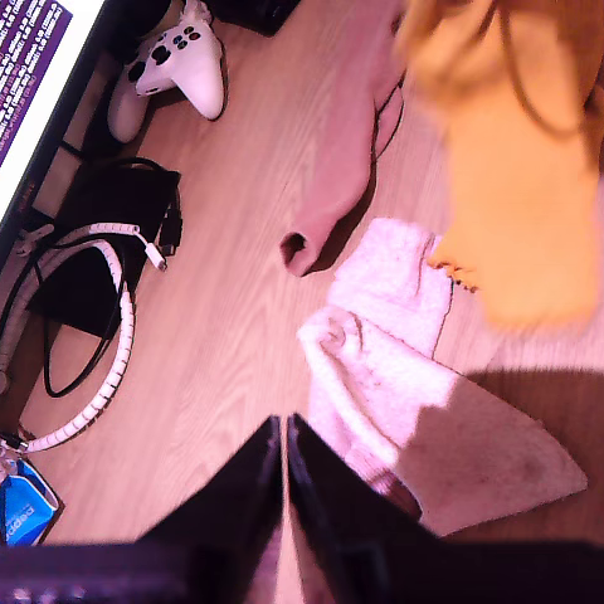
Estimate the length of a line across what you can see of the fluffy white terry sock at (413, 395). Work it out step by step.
Actual span ~ 17.8 cm
Edge pixels: (336, 274), (491, 519)
Span in the image = sqrt((491 - 336)**2 + (519 - 274)**2) = 290 px
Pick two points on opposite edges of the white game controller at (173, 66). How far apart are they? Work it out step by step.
Actual span ~ 11.9 cm
Edge pixels: (119, 80), (224, 54)
Span in the image = sqrt((224 - 119)**2 + (80 - 54)**2) = 108 px
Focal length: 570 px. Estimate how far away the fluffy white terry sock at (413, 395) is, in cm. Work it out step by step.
Depth = focal length * actual span / span in the image = 570 * 17.8 / 290 = 35.0 cm
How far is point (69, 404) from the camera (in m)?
0.547
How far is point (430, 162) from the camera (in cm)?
41.0
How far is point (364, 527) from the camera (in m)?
0.082
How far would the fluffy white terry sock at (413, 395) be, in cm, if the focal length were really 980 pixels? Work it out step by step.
Depth = focal length * actual span / span in the image = 980 * 17.8 / 290 = 60.2 cm
